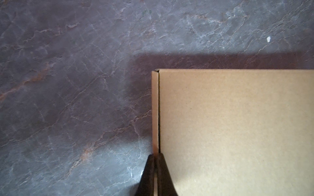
closer one? the point at (109, 182) / the paper box @ (238, 127)
Tell me briefly.
Going with the paper box @ (238, 127).
In this image, is the point at (59, 178) over 8 inches away from the camera? (yes/no)
No.
Estimate how far from the lens the point at (65, 24) is. Tell me briefly.
Estimated at 5.1 inches.
Please tell me the depth of the point at (129, 110) as seen from the camera. Tell me briefly.
It's 5.3 inches away.
distance from camera to the point at (158, 100)? Tell me briefly.
It's 3.9 inches away.
depth check: the point at (220, 159) vs the point at (103, 71), which is farther
Tell me briefly.
The point at (103, 71), it's more distant.
